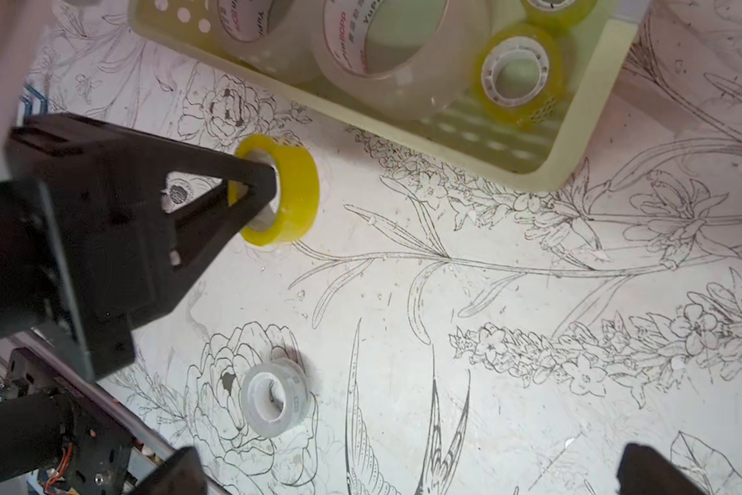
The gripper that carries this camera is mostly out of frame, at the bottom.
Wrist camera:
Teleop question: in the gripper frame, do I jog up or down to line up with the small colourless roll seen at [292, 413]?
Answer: down
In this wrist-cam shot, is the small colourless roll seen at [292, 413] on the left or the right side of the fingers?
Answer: left
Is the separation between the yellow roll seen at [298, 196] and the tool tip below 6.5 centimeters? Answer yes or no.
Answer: no
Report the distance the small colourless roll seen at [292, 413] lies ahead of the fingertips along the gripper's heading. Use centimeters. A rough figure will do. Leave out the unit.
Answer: 14
